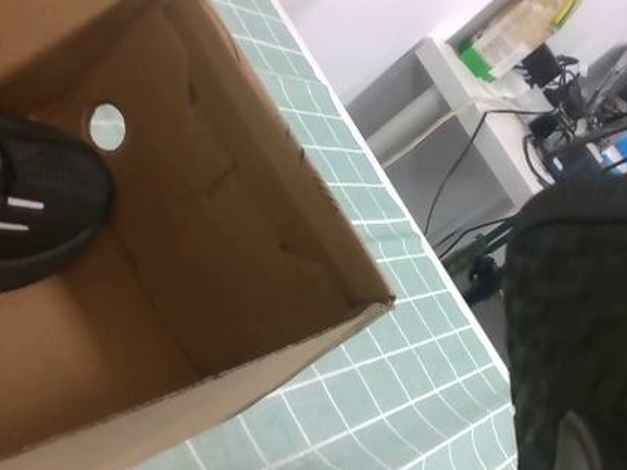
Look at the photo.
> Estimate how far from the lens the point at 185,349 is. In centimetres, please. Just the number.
48.6
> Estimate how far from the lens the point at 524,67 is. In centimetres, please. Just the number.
155.4
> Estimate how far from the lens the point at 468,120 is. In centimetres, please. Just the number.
131.0
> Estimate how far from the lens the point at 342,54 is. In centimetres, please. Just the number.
122.4
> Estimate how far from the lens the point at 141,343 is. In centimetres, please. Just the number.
46.9
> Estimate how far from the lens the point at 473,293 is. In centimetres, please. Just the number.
98.9
